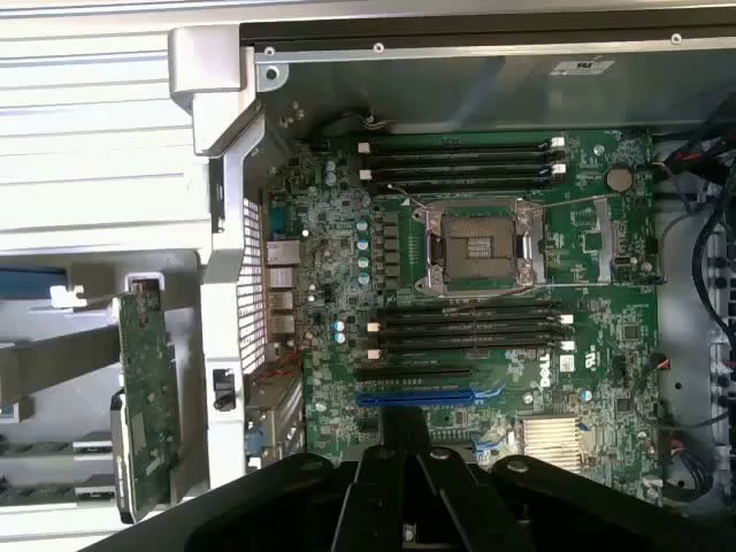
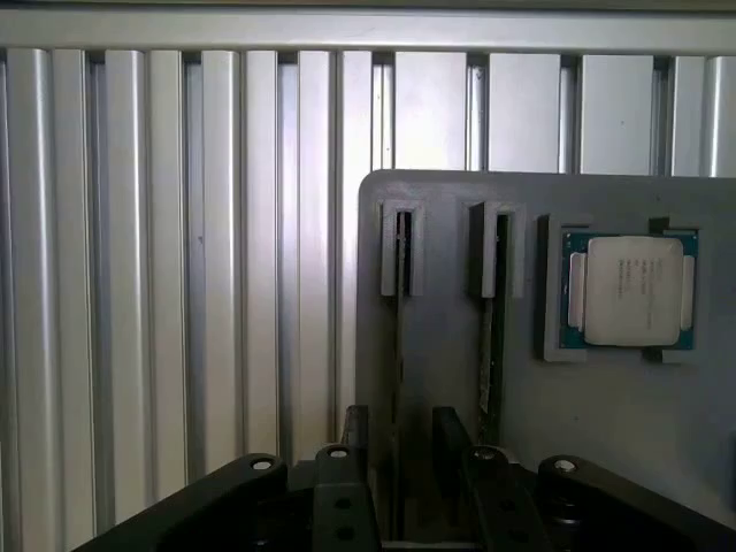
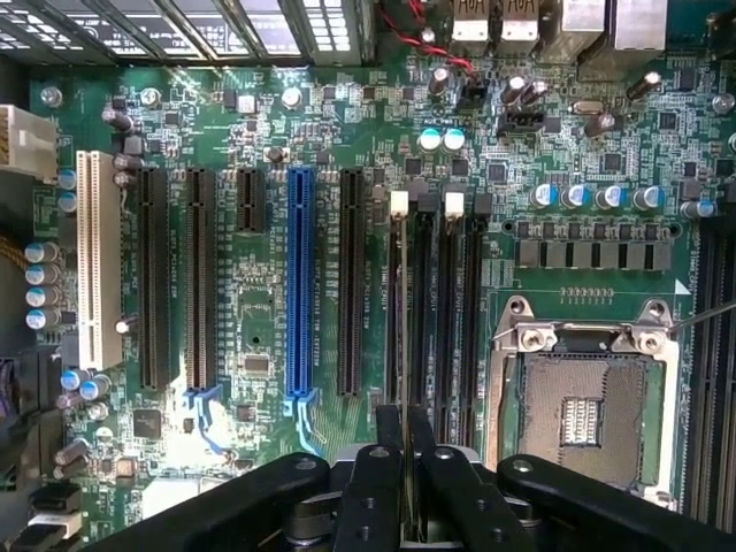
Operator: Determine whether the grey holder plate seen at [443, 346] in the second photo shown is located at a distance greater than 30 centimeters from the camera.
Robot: Nope
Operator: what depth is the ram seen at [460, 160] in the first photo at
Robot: Approx. 35.5 centimeters
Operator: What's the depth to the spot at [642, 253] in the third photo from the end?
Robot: Approx. 35.4 centimeters
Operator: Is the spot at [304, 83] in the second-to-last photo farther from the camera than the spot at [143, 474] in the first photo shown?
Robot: Nope
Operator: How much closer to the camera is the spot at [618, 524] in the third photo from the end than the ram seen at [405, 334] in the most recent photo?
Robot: 9.7 centimeters
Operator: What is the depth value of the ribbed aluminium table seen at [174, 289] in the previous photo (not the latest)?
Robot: Approx. 19.5 centimeters
